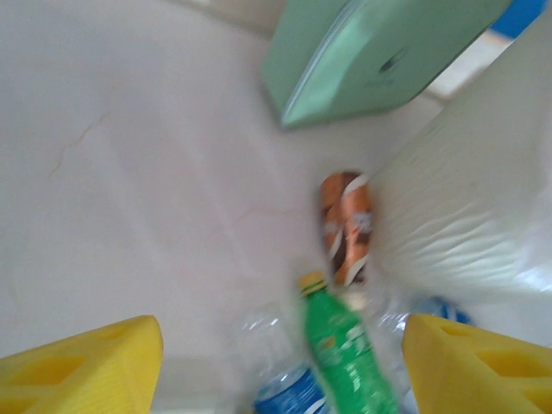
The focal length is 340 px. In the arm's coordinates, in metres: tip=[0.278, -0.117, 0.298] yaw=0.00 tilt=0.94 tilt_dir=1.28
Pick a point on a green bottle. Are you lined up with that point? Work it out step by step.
Green bottle: pixel (341, 345)
Spot straight below the gripper: (180, 357)
Gap right in the image ≈ 0.147 m
Gap up in the image ≈ 0.009 m
Image right, in the arm's axes = (cos(yaw), sin(yaw)) = (cos(0.00), sin(0.00)) = (1.000, 0.000)
Image up, in the arm's axes = (-sin(yaw), cos(yaw)) = (0.000, 1.000)
Move = gap right · image right + gap up · image up = 0.147 · (1.000, 0.000) + 0.009 · (0.000, 1.000) = (0.147, 0.009) m
Target = tip + move = (0.278, -0.117) + (0.147, 0.009) = (0.425, -0.108) m
Length of the move = √(0.147² + 0.009²) = 0.147 m
Lined up (within 0.02 m)? 0.147 ≥ 0.02, so no
